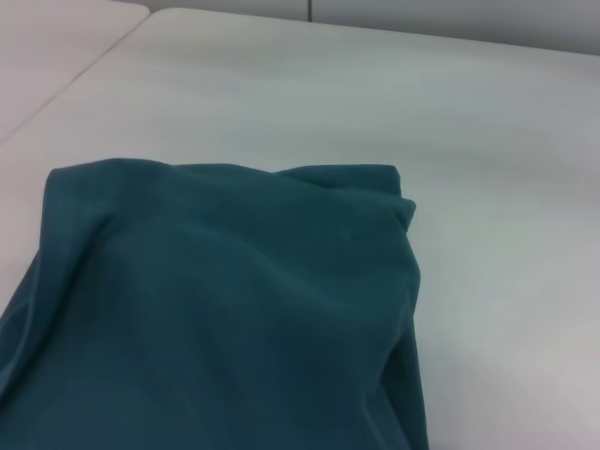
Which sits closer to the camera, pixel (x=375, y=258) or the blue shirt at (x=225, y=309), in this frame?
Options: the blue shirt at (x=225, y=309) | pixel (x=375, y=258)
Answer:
the blue shirt at (x=225, y=309)
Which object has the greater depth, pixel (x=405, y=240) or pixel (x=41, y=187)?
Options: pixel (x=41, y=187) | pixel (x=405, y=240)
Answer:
pixel (x=41, y=187)
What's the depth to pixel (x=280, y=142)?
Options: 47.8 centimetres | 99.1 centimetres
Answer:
47.8 centimetres
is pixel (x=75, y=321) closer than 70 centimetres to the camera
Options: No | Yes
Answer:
Yes
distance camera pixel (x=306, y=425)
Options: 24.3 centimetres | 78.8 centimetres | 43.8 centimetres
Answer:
24.3 centimetres
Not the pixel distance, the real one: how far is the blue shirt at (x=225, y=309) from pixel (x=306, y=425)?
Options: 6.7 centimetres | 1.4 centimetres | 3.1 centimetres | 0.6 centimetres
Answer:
6.7 centimetres
